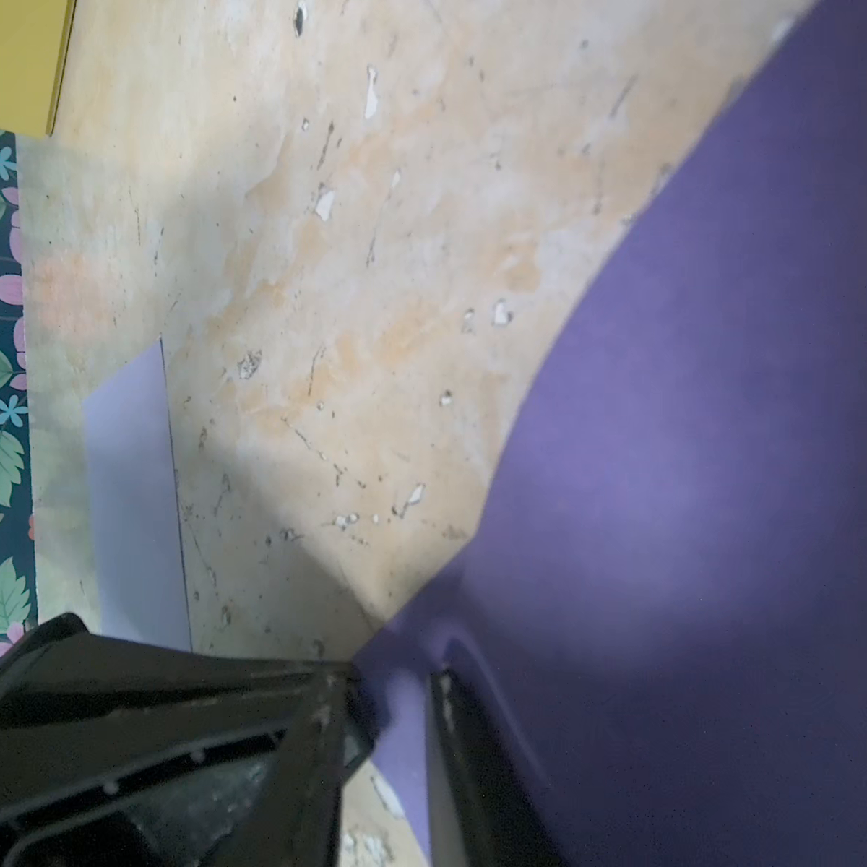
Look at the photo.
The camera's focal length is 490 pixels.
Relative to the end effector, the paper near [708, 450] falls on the right.
